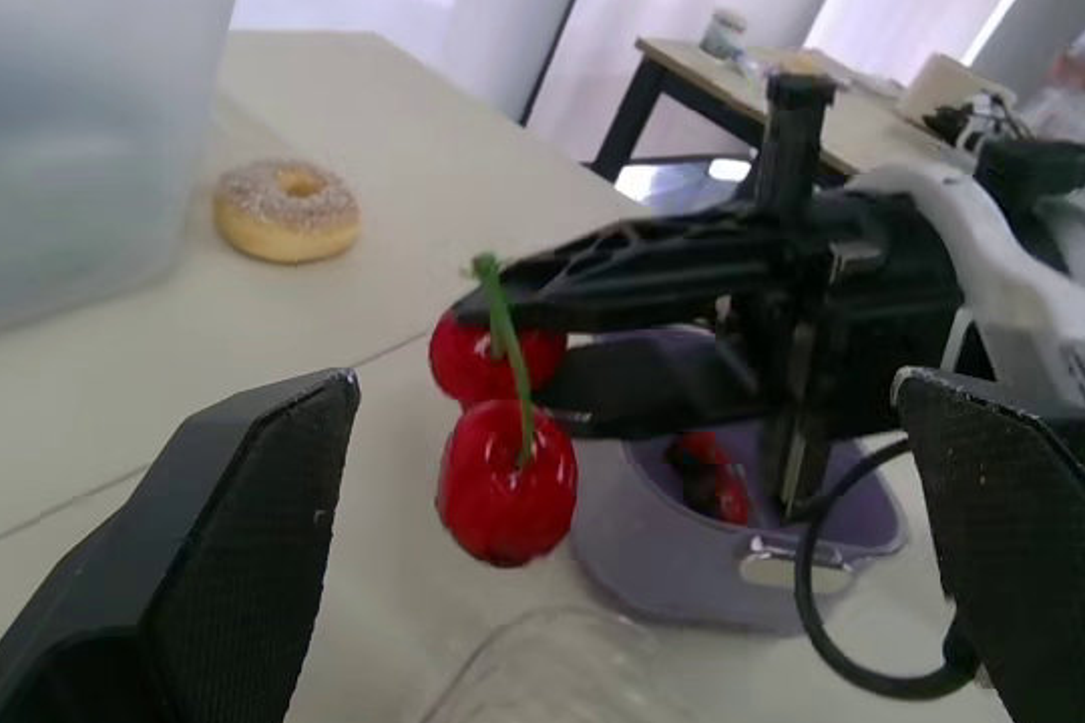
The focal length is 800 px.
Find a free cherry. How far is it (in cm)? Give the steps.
Position in the image: (509, 487)
Opposite edges: (498, 566), (518, 408)
Apparent size = √((518 − 498)² + (566 − 408)²) = 159 px
Actual size ≈ 2.8 cm
Depth = focal length × actual size / apparent size = 800 × 2.8 / 159 = 14.1 cm
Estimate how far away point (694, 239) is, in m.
0.164
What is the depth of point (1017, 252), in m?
0.156
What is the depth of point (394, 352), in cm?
44.1
